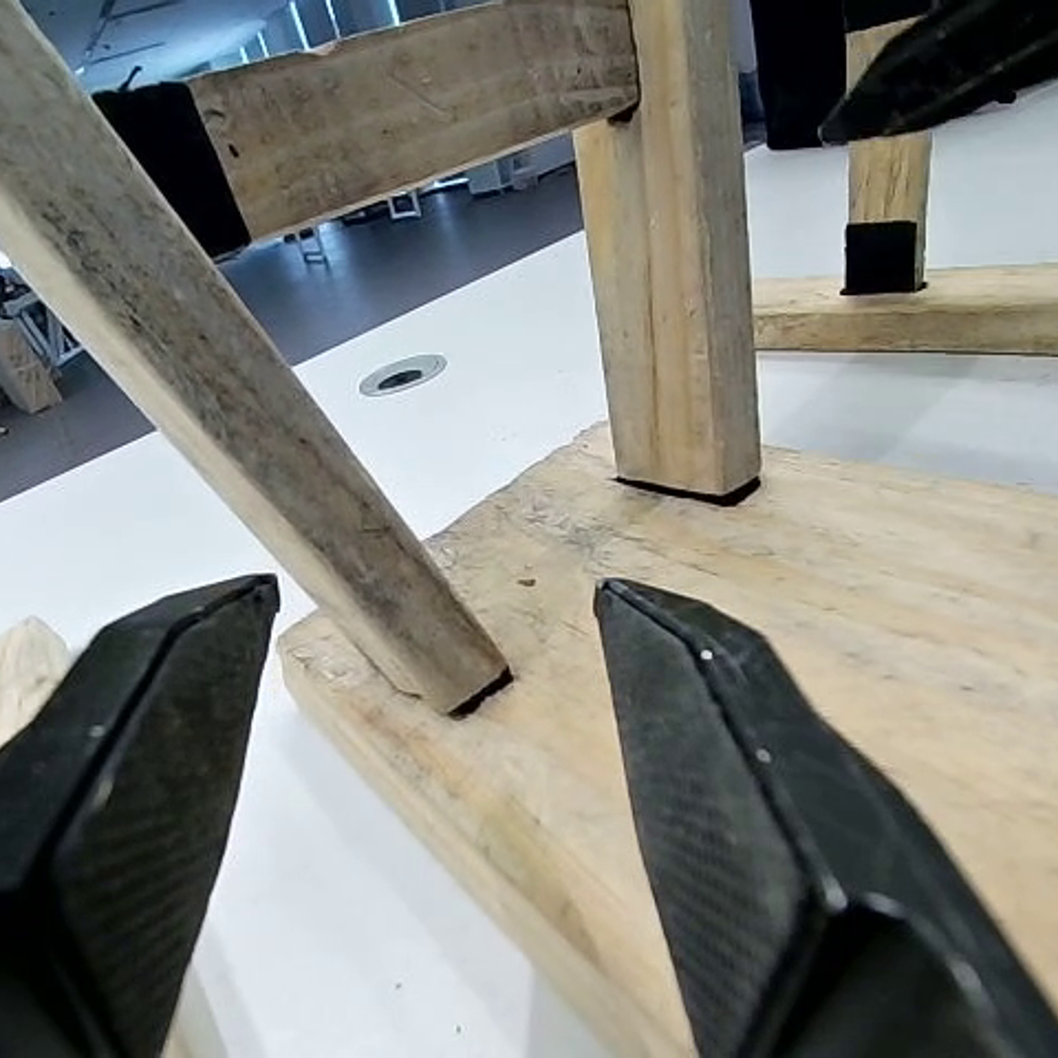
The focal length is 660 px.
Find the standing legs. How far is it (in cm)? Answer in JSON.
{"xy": [684, 241], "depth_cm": 15.5}
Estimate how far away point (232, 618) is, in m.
0.085
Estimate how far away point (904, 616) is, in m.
0.129
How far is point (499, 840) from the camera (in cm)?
11.7
